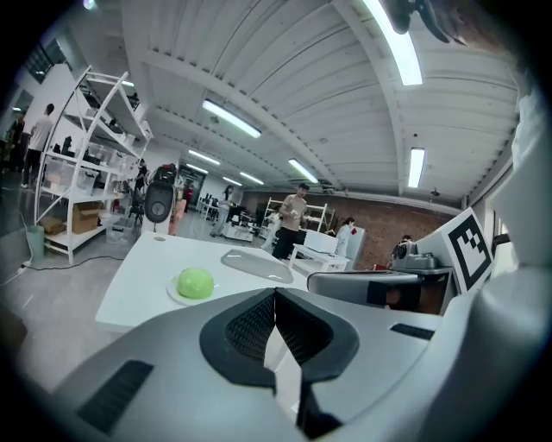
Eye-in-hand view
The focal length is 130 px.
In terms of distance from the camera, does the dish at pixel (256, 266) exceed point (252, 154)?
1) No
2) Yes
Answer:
1
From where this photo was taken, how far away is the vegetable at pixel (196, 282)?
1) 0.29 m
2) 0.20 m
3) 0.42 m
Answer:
1
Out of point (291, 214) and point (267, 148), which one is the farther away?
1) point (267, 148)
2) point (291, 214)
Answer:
1
